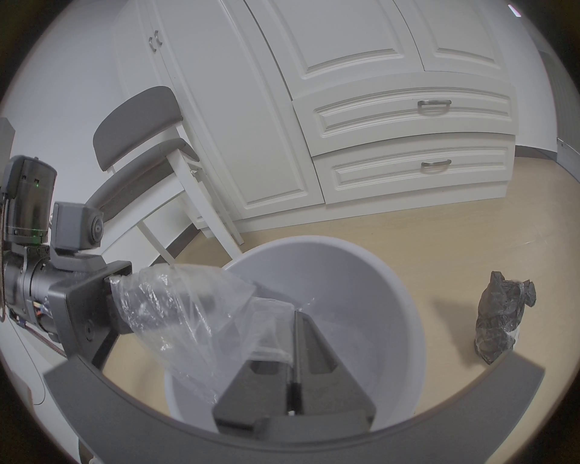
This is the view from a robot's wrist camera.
1. Of the spot at (399, 201) and the spot at (304, 280), which has the smaller depth?
spot at (304, 280)
2. Relative to the camera, is the spot at (307, 115) farther off than the spot at (269, 259)?
yes
3. How far apart are the spot at (399, 201) and the spot at (344, 103) in real space, point to point in cm?
37.5
4. The spot at (344, 103) is how far from the camera in cm?
33.9
5. What is the depth value of the spot at (313, 210) in cm?
61.3
6. Is the spot at (318, 106) less than 90 cm out from the lens?
yes
